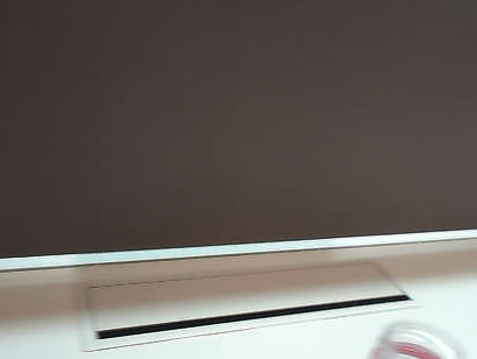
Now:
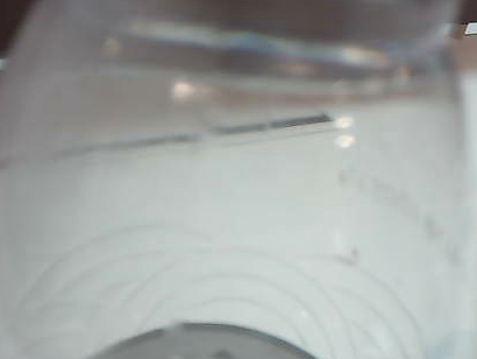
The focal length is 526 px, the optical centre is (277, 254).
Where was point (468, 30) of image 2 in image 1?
out of view
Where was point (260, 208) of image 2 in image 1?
out of view
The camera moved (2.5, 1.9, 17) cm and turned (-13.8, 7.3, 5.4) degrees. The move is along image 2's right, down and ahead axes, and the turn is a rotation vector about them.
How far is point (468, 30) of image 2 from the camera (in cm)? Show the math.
In image 1: out of view, so can't triangulate
Estimated depth ≈ 77.0 cm
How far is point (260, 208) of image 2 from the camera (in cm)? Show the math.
In image 1: out of view, so can't triangulate
Estimated depth ≈ 35.8 cm
